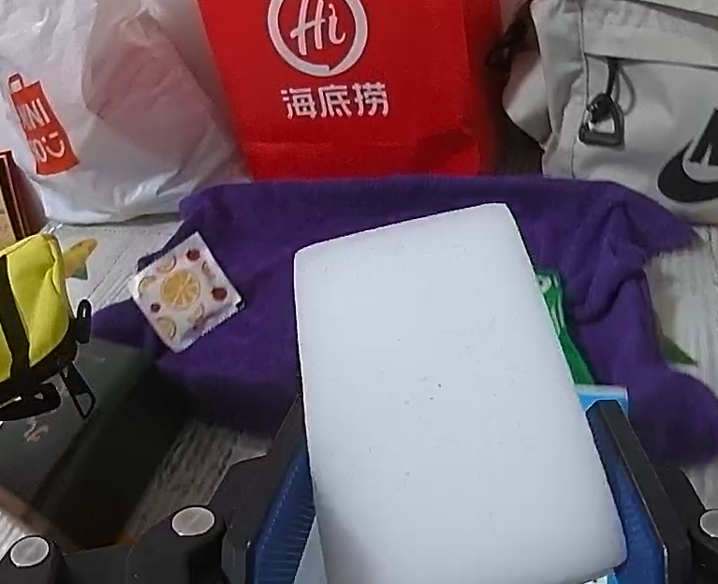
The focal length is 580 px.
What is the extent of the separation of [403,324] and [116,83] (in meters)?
0.438

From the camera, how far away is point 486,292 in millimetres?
114

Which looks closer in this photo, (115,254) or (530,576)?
(530,576)

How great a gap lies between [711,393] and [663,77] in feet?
0.701

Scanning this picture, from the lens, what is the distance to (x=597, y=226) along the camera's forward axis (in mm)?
355

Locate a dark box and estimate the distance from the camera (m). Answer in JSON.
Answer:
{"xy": [90, 432], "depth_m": 0.273}

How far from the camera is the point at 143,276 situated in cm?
38.9

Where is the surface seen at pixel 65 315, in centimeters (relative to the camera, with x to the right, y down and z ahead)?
(-12.3, 1.1, 21.9)

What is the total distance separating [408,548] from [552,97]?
383mm

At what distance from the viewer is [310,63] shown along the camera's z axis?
429 millimetres

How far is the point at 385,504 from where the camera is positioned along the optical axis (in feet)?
0.310

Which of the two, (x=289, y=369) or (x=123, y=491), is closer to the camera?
(x=123, y=491)

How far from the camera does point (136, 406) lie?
0.299m

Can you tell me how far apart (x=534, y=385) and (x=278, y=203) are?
390 millimetres

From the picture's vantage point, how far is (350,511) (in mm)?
95

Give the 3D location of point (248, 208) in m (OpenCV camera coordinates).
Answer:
(-0.094, -0.069, 0.474)

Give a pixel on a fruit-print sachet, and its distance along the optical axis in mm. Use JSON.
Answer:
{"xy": [182, 298], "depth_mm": 392}

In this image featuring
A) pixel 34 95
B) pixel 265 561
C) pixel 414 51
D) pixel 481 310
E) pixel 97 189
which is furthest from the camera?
pixel 97 189

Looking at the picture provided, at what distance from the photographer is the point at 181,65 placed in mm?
502

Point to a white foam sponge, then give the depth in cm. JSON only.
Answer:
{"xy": [451, 415], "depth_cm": 10.1}
